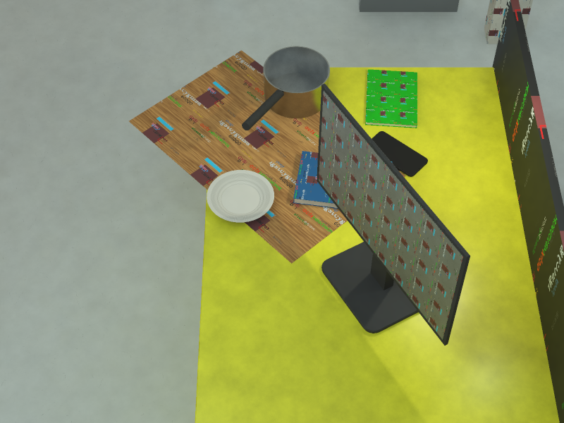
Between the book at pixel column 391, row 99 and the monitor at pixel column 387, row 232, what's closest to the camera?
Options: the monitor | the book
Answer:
the monitor
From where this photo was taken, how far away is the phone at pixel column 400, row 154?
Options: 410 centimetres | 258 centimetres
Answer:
258 centimetres
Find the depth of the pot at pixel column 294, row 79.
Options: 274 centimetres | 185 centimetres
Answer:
274 centimetres
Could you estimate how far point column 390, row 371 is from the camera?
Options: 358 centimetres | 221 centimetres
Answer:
221 centimetres
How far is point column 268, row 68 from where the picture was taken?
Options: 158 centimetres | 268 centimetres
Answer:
268 centimetres
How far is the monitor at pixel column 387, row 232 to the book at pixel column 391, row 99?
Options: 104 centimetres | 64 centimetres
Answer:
64 centimetres
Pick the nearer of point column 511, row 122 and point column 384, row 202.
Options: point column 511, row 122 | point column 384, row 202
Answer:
point column 384, row 202
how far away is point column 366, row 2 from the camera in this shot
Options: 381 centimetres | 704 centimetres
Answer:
381 centimetres
